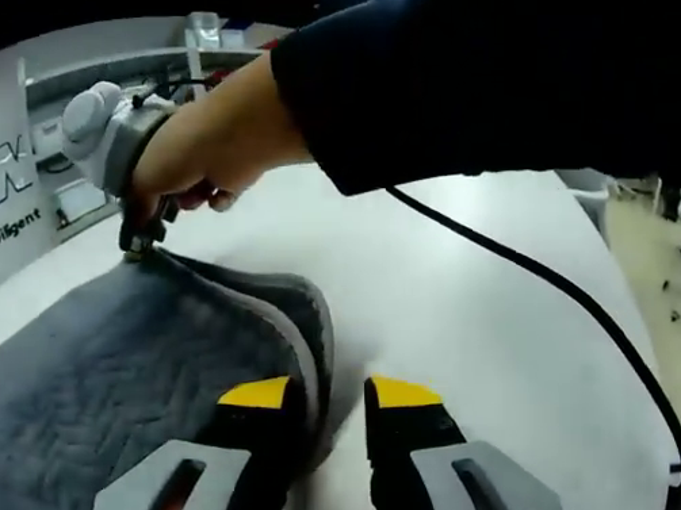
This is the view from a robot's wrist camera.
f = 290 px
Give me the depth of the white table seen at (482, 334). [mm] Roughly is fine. 142 millimetres
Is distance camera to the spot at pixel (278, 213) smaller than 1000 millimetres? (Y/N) Y
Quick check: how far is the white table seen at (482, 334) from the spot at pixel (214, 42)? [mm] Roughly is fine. 2967 millimetres
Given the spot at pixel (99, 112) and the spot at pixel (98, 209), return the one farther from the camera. The spot at pixel (98, 209)
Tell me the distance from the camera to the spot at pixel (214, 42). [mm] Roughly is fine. 1938 millimetres
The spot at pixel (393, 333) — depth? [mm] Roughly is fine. 158 millimetres
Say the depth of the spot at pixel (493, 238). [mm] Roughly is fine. 237 millimetres
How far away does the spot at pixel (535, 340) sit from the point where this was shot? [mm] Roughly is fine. 128 millimetres
